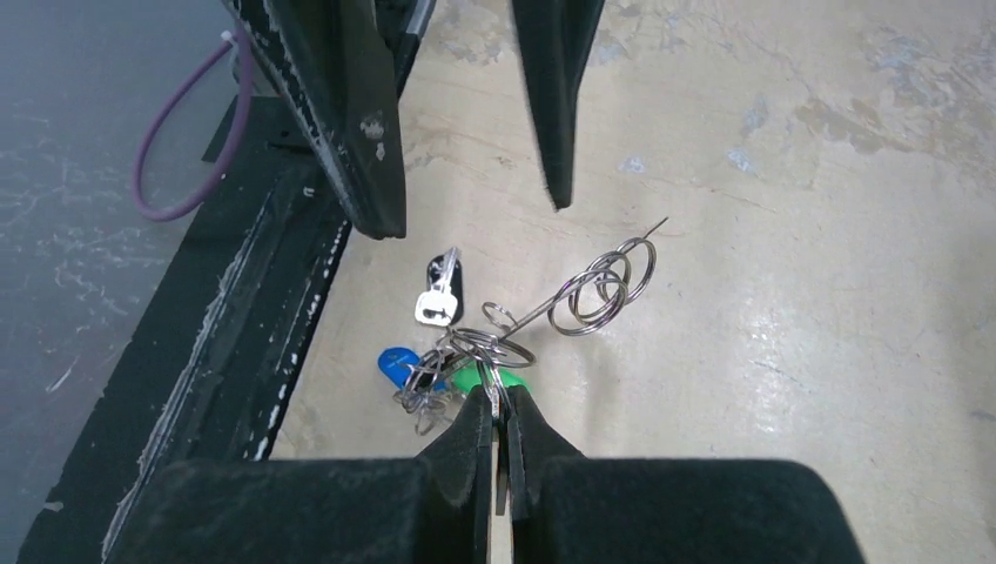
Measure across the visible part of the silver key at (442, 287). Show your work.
True size ≈ 5.3 cm
Endpoints: (430, 324), (456, 247)
Size in the image = √((456 − 430)² + (324 − 247)²) = 81 px
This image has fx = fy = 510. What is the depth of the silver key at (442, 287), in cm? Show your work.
Depth = focal length × true size / size in the image = 510 × 5.3 / 81 = 33.4 cm
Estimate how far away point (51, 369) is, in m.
0.312
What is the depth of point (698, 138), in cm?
34.7
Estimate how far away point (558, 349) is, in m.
0.295
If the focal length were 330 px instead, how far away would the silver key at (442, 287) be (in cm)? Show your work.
Depth = focal length × true size / size in the image = 330 × 5.3 / 81 = 21.6 cm
